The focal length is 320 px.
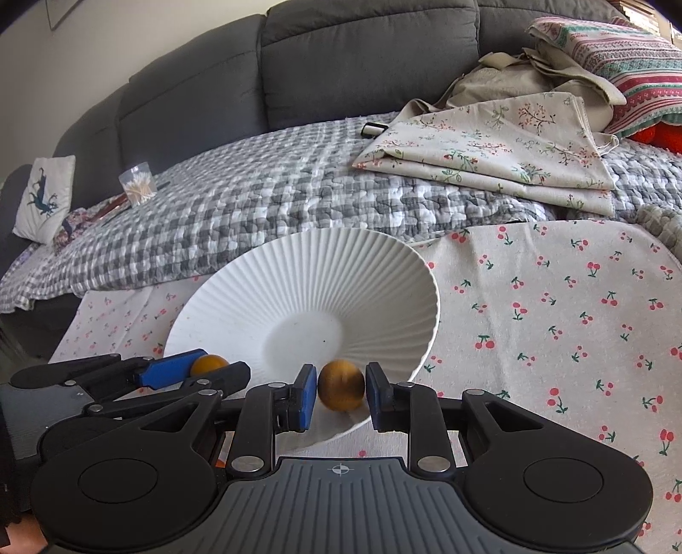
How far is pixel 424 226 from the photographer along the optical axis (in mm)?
300

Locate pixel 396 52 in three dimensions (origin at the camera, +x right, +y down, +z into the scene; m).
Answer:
(0.126, -0.561, 0.572)

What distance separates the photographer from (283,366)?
24.0cm

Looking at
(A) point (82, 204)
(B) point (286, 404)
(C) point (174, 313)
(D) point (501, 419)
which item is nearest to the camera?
(D) point (501, 419)

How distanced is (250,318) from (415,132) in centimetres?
33.7

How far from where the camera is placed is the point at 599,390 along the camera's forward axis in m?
0.150

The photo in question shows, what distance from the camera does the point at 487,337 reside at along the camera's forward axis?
0.703ft

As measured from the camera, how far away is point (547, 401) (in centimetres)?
16.4

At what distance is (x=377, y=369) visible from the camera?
0.410 feet

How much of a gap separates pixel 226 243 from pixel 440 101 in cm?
54.2

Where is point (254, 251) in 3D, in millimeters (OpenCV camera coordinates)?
(-87, -43, 307)

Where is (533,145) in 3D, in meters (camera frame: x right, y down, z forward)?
(0.248, -0.193, 0.325)

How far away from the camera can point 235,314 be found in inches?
10.83

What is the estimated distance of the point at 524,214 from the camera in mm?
259

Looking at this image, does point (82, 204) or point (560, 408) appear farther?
point (82, 204)

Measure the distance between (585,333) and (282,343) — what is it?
24.1 cm

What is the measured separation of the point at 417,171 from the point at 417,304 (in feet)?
0.595

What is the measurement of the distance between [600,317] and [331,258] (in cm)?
23.7

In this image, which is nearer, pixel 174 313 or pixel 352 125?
pixel 174 313

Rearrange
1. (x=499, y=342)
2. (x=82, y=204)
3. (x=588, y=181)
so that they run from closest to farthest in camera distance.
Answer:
(x=499, y=342)
(x=588, y=181)
(x=82, y=204)

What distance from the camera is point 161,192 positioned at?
536 mm

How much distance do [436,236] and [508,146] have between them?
0.633 feet

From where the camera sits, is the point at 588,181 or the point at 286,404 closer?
the point at 286,404
